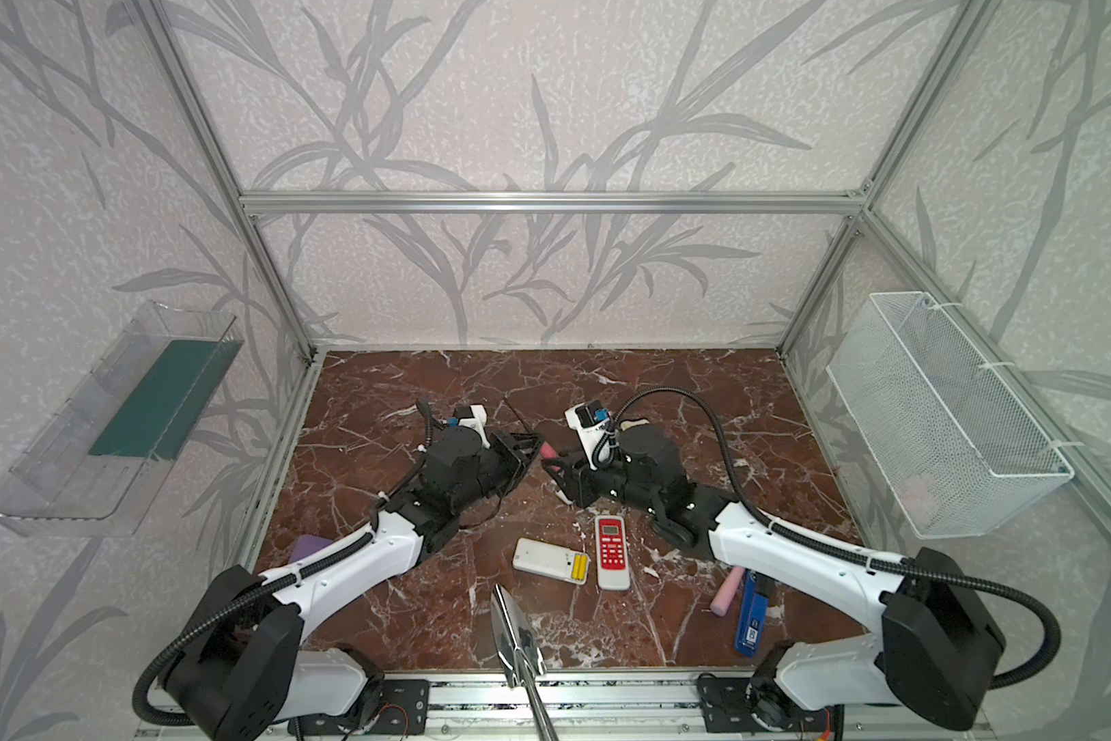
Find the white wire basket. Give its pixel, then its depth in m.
(961, 453), 0.638 m
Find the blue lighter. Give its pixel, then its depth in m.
(752, 608), 0.816 m
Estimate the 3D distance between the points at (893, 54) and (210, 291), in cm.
122.8
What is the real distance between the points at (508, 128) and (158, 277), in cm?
62.6
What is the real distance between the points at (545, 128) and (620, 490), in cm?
64.2
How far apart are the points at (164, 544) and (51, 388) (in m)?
0.315
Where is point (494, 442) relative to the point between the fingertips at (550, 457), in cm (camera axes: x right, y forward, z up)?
-8.6, -7.0, 3.1
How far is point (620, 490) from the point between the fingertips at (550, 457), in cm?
14.5
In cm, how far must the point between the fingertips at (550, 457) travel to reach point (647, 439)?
21.3
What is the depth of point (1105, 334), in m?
0.596
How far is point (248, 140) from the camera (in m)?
0.897
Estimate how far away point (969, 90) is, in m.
0.773
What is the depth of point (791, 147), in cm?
92.1
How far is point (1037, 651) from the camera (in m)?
0.436
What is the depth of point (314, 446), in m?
1.071
